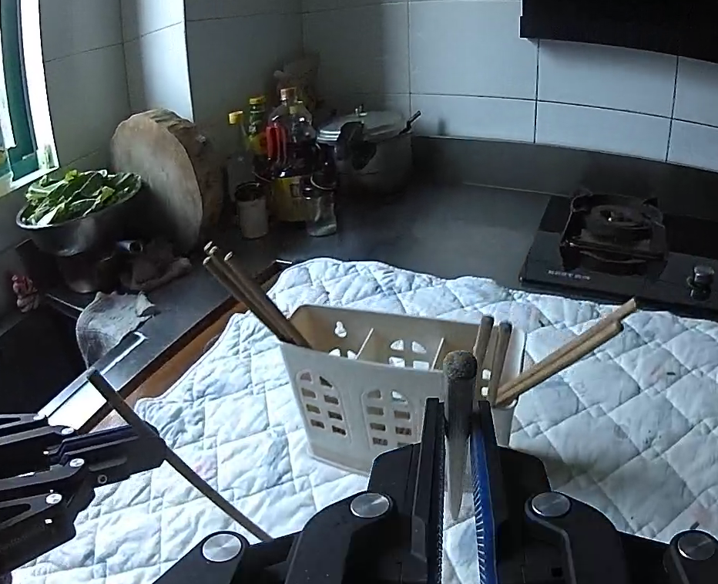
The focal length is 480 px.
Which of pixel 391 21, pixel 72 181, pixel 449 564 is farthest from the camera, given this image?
pixel 391 21

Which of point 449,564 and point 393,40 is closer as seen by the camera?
point 449,564

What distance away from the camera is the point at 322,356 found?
0.362m

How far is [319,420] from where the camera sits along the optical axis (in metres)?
0.412

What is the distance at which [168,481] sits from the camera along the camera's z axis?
1.430ft

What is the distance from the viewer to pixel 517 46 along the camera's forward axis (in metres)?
0.966

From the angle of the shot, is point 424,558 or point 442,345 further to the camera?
point 442,345

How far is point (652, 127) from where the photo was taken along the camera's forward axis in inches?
35.28

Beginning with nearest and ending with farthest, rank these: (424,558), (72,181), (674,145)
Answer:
1. (424,558)
2. (72,181)
3. (674,145)

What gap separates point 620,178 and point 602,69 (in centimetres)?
26.7

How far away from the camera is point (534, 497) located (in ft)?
0.259

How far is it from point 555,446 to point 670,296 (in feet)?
1.377

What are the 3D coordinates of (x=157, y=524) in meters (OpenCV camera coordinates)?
(-0.204, 0.217, 0.389)

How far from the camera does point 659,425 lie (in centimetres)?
40.7

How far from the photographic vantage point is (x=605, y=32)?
2.617 ft

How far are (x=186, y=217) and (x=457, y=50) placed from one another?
2.419 feet

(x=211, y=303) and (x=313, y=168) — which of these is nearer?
(x=211, y=303)

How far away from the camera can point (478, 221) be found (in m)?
0.959

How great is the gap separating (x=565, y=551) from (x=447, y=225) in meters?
0.917

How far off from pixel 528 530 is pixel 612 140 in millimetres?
1122

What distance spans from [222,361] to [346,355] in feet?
0.793

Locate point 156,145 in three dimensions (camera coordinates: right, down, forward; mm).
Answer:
(-405, -279, 839)

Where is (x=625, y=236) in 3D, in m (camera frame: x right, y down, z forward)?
(0.491, -0.106, 0.781)
